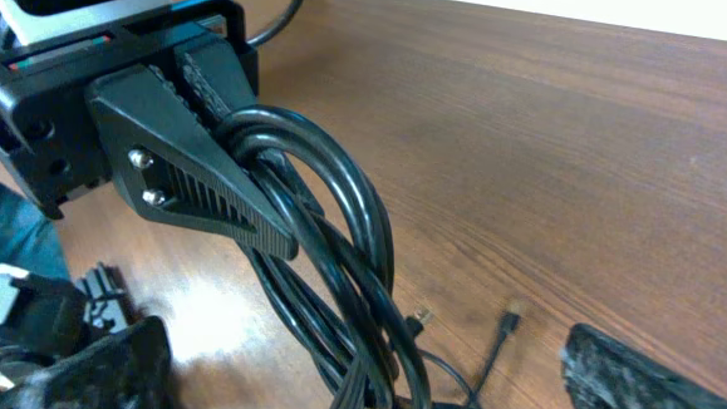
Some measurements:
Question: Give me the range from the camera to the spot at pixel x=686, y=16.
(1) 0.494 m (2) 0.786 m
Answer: 1

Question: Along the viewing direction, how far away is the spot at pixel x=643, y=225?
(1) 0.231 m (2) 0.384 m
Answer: 2

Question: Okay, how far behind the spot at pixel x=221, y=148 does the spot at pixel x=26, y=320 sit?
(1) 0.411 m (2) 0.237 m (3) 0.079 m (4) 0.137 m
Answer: 2

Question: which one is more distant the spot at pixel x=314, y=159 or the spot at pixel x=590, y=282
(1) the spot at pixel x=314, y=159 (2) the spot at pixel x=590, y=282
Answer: 2

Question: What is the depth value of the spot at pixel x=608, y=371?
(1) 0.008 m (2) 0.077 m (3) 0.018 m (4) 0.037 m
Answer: 2

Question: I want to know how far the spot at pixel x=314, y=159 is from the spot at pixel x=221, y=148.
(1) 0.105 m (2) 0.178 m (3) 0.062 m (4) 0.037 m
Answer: 4

